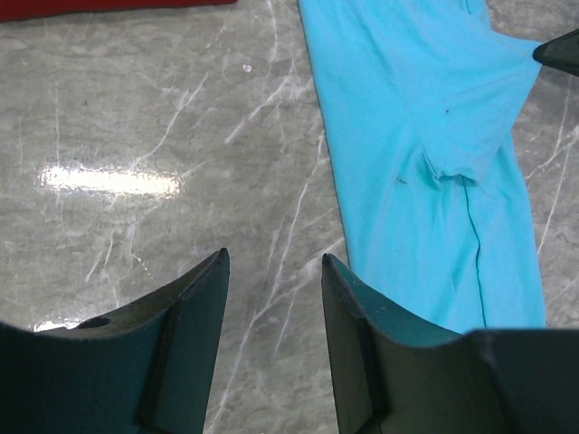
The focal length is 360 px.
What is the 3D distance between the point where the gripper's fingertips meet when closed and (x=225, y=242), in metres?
0.150

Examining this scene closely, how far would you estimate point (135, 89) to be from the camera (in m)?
0.270

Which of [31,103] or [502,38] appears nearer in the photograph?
[31,103]

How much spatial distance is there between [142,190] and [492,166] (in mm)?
348

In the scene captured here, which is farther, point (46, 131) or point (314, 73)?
point (314, 73)

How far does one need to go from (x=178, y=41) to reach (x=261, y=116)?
0.087 meters

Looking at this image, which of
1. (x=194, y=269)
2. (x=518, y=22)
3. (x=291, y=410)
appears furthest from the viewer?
(x=518, y=22)

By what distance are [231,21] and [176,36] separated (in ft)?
0.156

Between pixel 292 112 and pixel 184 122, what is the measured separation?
9.3cm

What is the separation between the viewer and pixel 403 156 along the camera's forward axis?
33.3cm

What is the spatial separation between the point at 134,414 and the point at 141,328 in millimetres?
16

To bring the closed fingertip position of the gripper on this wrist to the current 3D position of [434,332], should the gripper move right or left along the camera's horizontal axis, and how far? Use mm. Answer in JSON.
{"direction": "right", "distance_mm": 35}

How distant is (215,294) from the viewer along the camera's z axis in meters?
0.125

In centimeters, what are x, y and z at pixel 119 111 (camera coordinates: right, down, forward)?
(-12.8, -8.2, 26.6)

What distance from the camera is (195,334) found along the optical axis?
100 millimetres

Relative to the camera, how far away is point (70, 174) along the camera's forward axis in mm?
256

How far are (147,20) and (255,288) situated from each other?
0.756 ft

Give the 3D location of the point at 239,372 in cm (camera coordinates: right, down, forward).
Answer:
(-4.1, 12.8, 29.6)

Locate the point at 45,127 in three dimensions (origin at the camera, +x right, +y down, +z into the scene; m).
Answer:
(-0.174, -0.066, 0.251)

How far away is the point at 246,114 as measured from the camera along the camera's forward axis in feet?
0.976

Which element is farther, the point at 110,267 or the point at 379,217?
the point at 379,217

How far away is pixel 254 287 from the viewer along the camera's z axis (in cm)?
30.0

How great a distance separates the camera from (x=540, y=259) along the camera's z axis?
1.336 feet

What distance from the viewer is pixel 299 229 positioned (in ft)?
1.026

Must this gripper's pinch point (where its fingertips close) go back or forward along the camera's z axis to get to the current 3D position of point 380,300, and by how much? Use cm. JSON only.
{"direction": "back", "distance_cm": 5.5}

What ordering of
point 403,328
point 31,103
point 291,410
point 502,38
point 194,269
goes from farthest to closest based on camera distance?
point 502,38 > point 291,410 > point 31,103 > point 194,269 > point 403,328

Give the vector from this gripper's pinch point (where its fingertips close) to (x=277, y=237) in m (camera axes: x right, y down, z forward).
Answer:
(-0.004, -0.002, 0.157)
